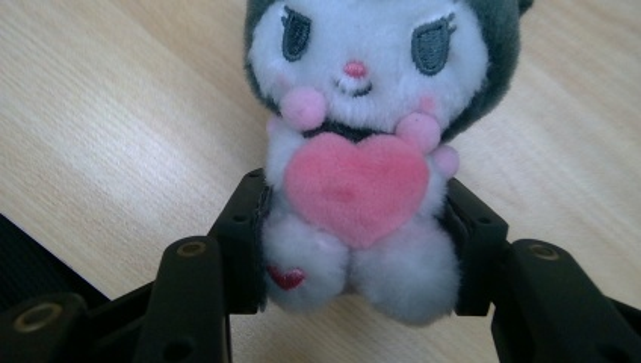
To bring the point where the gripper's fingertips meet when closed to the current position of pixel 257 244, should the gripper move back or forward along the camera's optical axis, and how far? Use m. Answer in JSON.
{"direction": "back", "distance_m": 0.037}

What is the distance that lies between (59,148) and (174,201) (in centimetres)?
5.0

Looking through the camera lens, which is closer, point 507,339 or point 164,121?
point 507,339

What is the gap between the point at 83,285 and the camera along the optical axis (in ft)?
0.42

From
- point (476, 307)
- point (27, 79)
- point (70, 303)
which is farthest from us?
point (27, 79)

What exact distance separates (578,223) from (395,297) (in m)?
0.11

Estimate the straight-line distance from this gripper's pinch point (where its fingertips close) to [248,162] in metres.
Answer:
0.04

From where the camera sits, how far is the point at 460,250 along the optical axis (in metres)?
0.07

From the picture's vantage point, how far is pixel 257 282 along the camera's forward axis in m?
0.07

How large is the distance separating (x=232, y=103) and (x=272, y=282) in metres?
0.08

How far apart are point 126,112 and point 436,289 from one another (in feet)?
0.42

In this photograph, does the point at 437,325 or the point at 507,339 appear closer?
the point at 507,339

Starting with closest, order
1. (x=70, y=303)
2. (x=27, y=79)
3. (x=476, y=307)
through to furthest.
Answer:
(x=70, y=303) < (x=476, y=307) < (x=27, y=79)

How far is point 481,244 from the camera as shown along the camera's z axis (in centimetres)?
7.2

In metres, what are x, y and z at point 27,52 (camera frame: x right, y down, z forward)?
(-0.115, -0.051, 0.129)

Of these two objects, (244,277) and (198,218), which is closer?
(244,277)

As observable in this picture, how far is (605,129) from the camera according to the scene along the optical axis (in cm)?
13.5

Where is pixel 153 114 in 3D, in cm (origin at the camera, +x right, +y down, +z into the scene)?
(-6.6, -2.7, 13.0)

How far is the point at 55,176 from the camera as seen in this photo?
128 millimetres

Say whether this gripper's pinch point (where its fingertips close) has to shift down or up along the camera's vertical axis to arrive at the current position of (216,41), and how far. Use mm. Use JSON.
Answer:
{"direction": "up", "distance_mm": 62}

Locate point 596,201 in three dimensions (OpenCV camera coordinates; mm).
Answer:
(114, 9, 135)

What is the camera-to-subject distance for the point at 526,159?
0.13m

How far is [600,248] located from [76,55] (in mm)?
227

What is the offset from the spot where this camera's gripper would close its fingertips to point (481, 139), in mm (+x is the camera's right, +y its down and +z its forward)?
(57, -23, 21)

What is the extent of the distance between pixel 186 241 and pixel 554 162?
5.57 inches

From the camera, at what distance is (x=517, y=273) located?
0.211 feet

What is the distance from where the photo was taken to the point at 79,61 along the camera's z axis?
12.9cm
